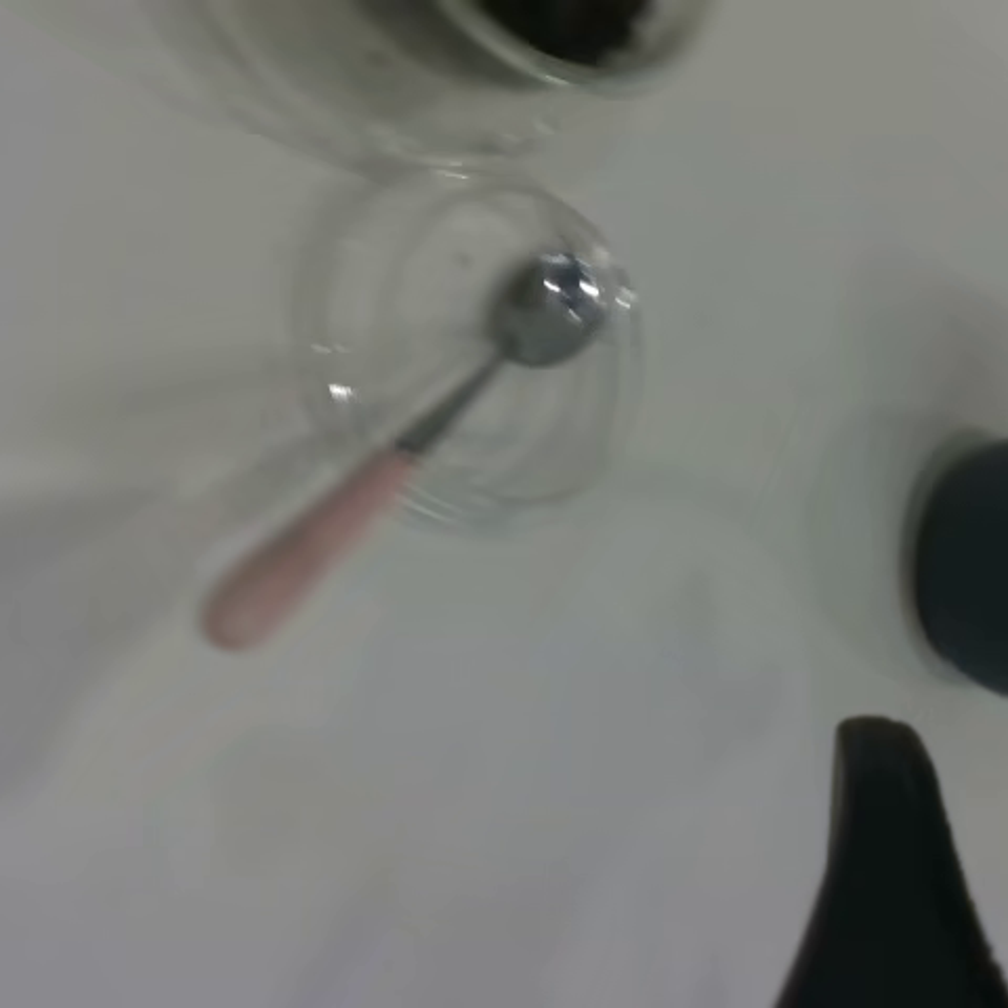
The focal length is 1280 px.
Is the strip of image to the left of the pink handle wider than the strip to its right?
No.
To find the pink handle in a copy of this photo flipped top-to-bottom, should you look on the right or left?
Left.
